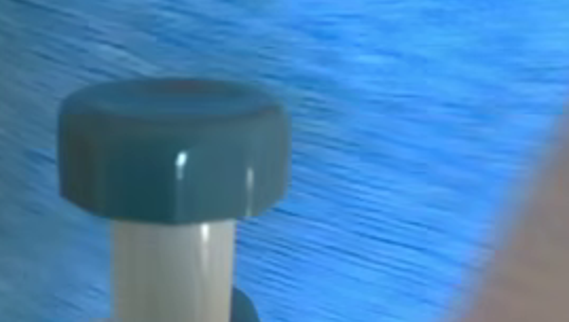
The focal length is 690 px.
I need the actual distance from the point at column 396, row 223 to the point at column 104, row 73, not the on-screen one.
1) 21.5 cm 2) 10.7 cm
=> 2) 10.7 cm
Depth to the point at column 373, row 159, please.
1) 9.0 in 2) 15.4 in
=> 1) 9.0 in
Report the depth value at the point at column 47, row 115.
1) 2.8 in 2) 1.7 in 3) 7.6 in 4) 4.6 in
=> 3) 7.6 in
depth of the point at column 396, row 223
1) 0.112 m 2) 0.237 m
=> 2) 0.237 m
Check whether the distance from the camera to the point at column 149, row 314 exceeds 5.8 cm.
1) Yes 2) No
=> 1) Yes
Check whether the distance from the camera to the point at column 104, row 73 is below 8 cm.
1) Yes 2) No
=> 2) No
